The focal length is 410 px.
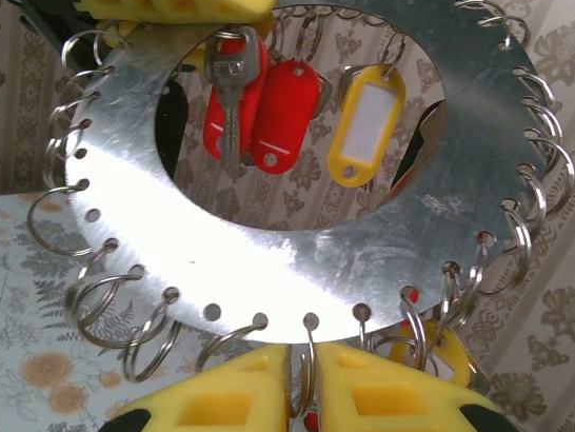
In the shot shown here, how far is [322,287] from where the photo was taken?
93mm

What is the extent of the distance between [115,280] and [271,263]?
39mm

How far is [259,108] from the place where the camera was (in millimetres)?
163

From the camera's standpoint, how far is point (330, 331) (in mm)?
90

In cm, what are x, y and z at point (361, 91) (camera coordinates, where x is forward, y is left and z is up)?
(15.2, -2.8, 4.7)

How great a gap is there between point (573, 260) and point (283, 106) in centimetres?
47.8

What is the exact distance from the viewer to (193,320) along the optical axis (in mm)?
95

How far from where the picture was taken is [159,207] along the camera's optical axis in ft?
0.355

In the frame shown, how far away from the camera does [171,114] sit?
13.4 centimetres

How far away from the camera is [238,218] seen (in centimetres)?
80.3

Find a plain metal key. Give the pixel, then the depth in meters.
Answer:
(230, 82), 0.145 meters

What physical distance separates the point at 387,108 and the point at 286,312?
3.74 inches

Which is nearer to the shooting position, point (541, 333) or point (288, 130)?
point (288, 130)

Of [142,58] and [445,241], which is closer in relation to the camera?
[445,241]

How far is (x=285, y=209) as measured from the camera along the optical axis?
0.729m

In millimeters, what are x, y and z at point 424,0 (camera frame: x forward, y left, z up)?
(130, -45, 70)

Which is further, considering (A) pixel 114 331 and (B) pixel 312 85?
(A) pixel 114 331

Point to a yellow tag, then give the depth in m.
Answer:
(369, 125), 0.157 m

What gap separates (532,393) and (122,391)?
0.493m
